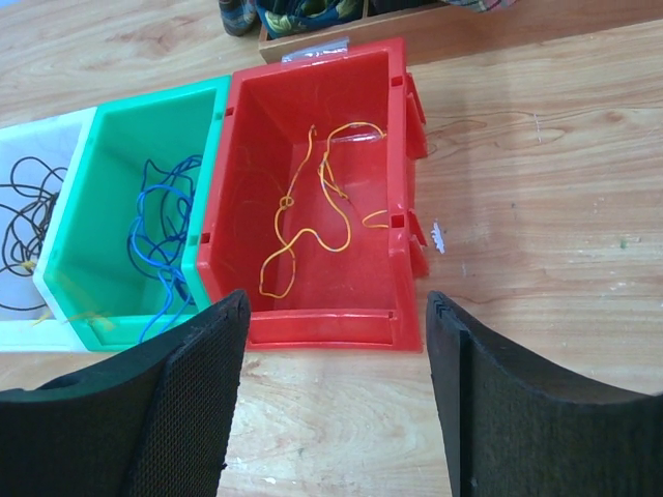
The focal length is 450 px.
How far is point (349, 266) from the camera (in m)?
0.306
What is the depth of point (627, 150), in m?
0.276
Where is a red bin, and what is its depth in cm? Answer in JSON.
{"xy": [328, 108], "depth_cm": 31.7}
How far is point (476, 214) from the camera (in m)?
0.293
